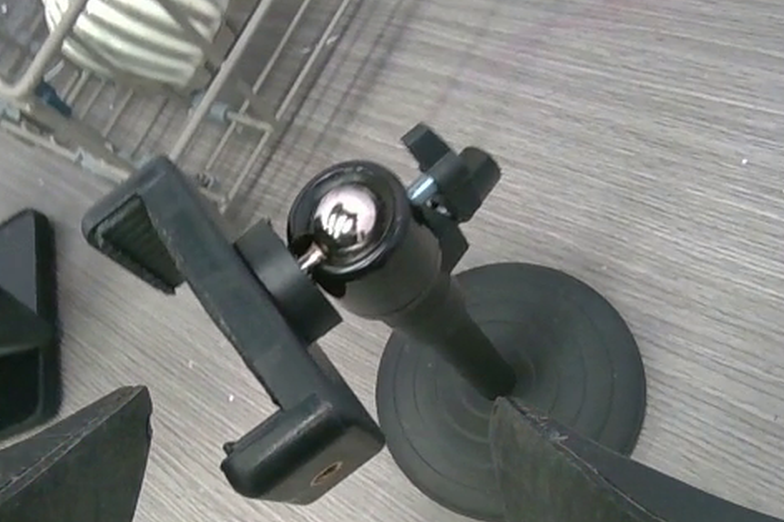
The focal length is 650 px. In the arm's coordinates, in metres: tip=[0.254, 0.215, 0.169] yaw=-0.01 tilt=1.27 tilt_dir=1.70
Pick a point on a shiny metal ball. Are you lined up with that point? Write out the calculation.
Shiny metal ball: at (341, 221)
Spot straight below the gripper: (317, 411)
Error right in the picture ~ 0.018 m
Error up in the picture ~ 0.031 m
Picture right, in the arm's axes = (cos(yaw), sin(yaw)) = (cos(-0.01), sin(-0.01)) = (1.000, -0.010)
Picture up, in the arm's axes = (-sin(yaw), cos(yaw)) = (0.010, 1.000)
Move = error right * picture right + error up * picture up = 0.018 * (1.000, -0.010) + 0.031 * (0.010, 1.000) = (0.018, 0.031) m
New position = tip + move = (0.254, 0.215) + (0.018, 0.031) = (0.272, 0.246) m
Distance to move = sqrt(0.018**2 + 0.031**2) = 0.036 m
Lined up (within 0.02 m)? 0.036 >= 0.02, so no
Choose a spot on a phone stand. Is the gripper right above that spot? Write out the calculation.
Phone stand: at (452, 310)
Spot straight below the gripper: (317, 411)
Error right in the picture ~ 0.027 m
Error up in the picture ~ 0.031 m
Picture right, in the arm's axes = (cos(yaw), sin(yaw)) = (cos(-0.01), sin(-0.01)) = (1.000, -0.010)
Picture up, in the arm's axes = (-sin(yaw), cos(yaw)) = (0.010, 1.000)
Move = error right * picture right + error up * picture up = 0.027 * (1.000, -0.010) + 0.031 * (0.010, 1.000) = (0.027, 0.031) m
New position = tip + move = (0.254, 0.215) + (0.027, 0.031) = (0.281, 0.246) m
Distance to move = sqrt(0.027**2 + 0.031**2) = 0.041 m
Lined up (within 0.02 m)? 0.041 >= 0.02, so no
